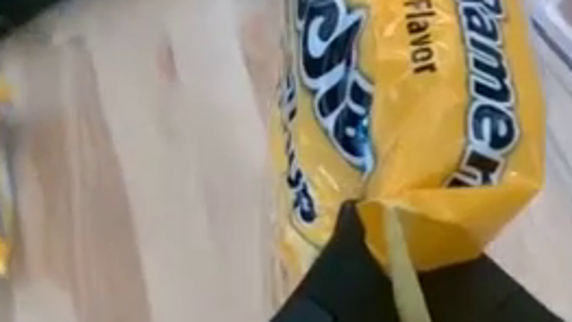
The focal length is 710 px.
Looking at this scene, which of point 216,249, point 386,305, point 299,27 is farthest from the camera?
point 216,249

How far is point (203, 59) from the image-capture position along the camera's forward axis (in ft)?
1.367

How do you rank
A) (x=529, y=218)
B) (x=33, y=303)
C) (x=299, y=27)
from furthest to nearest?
(x=33, y=303) > (x=529, y=218) > (x=299, y=27)

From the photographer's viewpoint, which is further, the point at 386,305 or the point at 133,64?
the point at 133,64

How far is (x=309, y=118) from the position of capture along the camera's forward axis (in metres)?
0.107

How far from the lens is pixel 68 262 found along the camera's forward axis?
16.02 inches

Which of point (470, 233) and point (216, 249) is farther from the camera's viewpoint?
point (216, 249)

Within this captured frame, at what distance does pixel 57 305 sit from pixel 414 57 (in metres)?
0.350

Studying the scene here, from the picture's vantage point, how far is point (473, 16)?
10.0 centimetres

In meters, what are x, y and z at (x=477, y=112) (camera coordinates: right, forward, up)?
(0.026, 0.093, 0.007)

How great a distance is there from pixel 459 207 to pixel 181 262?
29.8 centimetres

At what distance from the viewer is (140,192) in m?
0.402

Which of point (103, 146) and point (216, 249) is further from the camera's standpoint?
point (103, 146)

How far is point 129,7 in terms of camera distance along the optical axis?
463mm

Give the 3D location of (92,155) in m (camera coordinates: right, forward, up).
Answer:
(-0.116, 0.429, 0.004)

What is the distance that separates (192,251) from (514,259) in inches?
6.44

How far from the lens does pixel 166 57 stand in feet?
1.415

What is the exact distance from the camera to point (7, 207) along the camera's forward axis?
0.431 metres

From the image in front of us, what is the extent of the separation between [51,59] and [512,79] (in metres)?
0.430

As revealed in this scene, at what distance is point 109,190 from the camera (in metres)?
0.412

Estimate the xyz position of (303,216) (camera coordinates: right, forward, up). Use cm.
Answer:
(0.3, 11.2, -0.9)

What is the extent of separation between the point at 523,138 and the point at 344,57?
0.028 m
